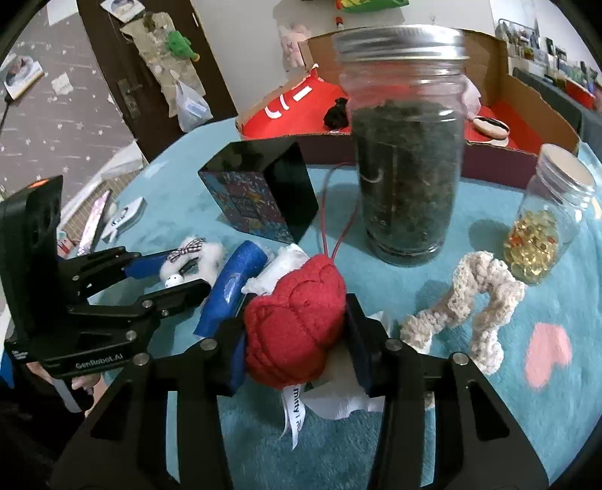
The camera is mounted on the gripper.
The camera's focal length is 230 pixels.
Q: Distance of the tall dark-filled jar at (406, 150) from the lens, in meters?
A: 0.079 meters
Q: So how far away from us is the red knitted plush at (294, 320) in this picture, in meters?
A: 0.088 meters
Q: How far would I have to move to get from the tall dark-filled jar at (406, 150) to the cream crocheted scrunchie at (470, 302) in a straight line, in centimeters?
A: 7.4 centimeters
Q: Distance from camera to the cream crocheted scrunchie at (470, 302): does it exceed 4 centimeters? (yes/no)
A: Yes
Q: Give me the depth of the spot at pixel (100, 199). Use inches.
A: 13.8 inches
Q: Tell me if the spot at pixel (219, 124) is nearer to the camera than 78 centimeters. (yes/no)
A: Yes
